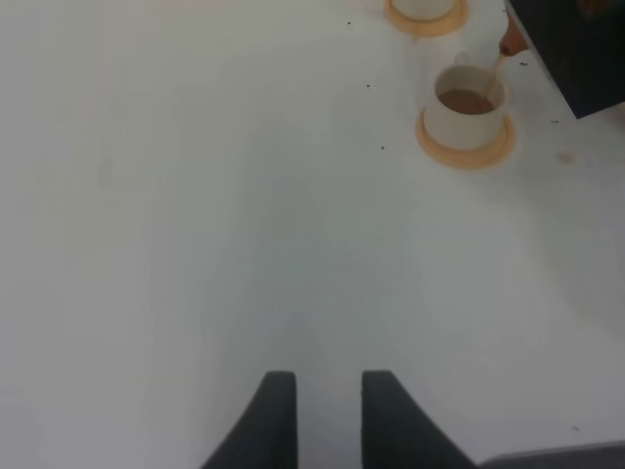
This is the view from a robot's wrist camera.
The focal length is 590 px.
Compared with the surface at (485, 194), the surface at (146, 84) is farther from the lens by 0.082 m.
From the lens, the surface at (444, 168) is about 0.451 m away.
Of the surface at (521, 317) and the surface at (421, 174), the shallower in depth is the surface at (521, 317).
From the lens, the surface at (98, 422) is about 0.384 m away.
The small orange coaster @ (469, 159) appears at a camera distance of 0.447 m.
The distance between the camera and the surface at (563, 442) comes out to 0.351 m.
